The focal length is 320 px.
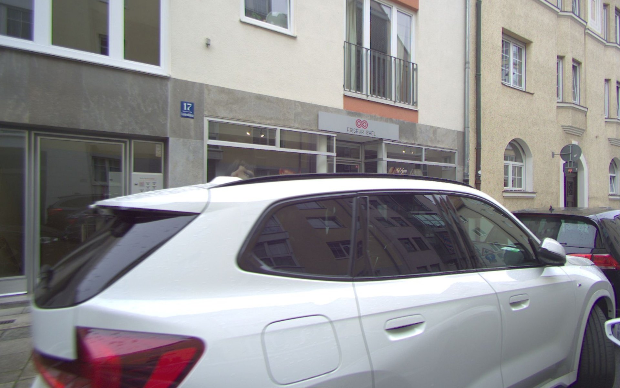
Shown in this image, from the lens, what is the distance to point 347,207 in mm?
1468

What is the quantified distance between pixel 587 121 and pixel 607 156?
2421 mm

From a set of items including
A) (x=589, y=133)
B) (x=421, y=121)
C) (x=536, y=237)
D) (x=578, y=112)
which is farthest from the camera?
(x=589, y=133)

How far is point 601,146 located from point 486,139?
28.0 ft

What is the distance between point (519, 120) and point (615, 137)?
7.95 m

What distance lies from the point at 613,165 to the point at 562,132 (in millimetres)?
5791

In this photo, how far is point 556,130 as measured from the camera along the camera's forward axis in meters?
11.6

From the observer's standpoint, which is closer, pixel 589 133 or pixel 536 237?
pixel 536 237

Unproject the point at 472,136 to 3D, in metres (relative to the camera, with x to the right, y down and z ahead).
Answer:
(4.50, -1.61, 8.94)

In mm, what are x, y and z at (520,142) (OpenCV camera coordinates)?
(6880, -1707, 10507)

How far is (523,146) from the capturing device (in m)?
10.5

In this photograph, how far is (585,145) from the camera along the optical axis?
1287 cm

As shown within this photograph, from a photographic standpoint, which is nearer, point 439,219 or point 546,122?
point 439,219

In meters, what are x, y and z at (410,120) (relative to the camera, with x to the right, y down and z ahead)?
(2.38, -1.77, 7.70)

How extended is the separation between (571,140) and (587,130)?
1688 mm

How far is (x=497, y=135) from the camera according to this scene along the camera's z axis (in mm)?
9584

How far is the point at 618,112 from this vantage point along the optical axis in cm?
1446

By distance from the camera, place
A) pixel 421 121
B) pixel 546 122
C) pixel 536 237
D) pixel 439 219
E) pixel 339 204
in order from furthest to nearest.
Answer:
pixel 546 122, pixel 421 121, pixel 536 237, pixel 439 219, pixel 339 204

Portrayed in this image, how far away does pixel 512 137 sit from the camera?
10.4m

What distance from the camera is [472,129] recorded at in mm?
8958

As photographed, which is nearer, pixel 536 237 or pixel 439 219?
pixel 439 219

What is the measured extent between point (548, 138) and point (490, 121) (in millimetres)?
3651

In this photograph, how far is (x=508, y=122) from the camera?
32.5 feet
